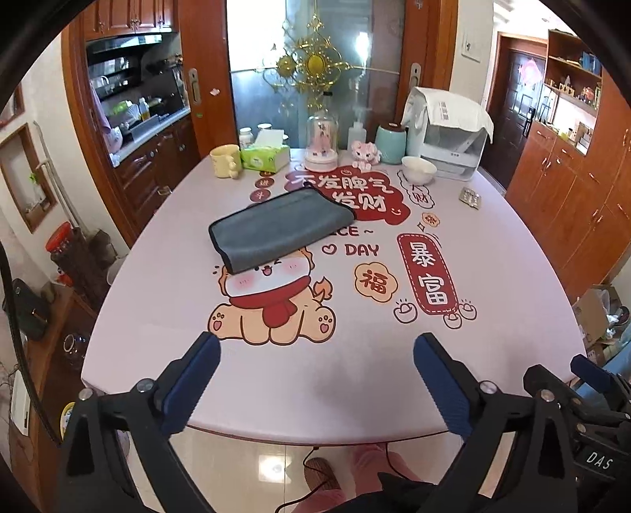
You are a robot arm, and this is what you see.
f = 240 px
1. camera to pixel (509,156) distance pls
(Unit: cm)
Depth: 222 cm.
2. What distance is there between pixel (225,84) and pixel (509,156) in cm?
Around 332 cm.
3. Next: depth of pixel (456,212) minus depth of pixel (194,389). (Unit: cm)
Close to 53 cm.
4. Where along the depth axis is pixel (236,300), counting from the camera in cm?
Its depth is about 40 cm.
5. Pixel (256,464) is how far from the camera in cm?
Estimated at 71 cm.
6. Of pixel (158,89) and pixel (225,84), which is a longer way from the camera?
Pixel (158,89) is the more distant one.
